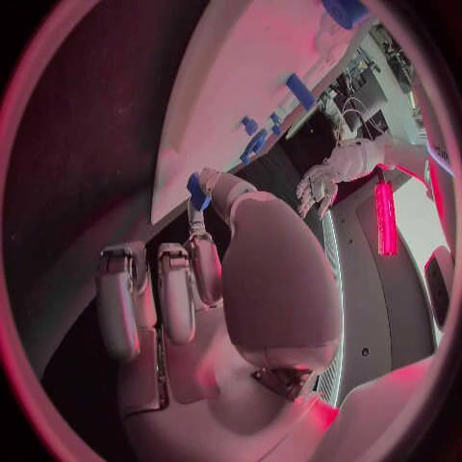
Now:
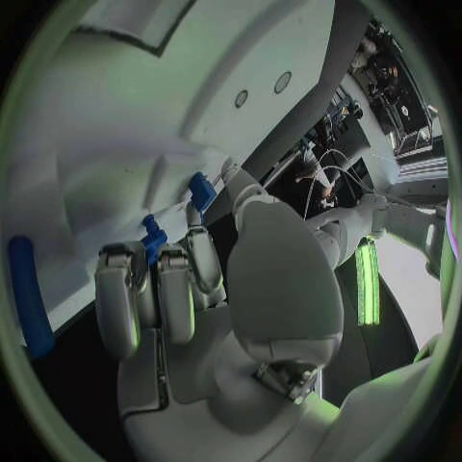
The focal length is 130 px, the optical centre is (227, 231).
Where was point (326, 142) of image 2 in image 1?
[347, 92]
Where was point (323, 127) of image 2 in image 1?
[343, 79]
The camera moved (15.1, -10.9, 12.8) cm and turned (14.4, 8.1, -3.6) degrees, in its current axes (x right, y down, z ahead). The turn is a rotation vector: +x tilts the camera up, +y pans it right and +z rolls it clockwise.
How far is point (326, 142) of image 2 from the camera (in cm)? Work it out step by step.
In image 1: (347, 92)
Lens distortion: too large to triangulate
Estimated depth ≈ 51.5 cm
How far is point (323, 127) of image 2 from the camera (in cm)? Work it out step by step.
In image 1: (343, 79)
Lens distortion: too large to triangulate
Estimated depth ≈ 47.7 cm
